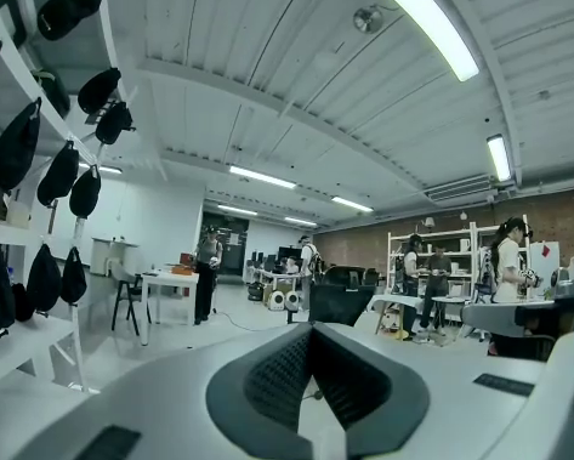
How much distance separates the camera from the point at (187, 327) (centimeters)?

228.6 centimeters

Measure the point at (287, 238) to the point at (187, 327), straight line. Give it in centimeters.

331.9 centimeters

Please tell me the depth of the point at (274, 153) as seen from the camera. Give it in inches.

121.7 inches

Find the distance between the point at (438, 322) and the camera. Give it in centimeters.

222.6 centimeters

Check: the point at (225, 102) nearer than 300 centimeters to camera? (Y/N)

Y

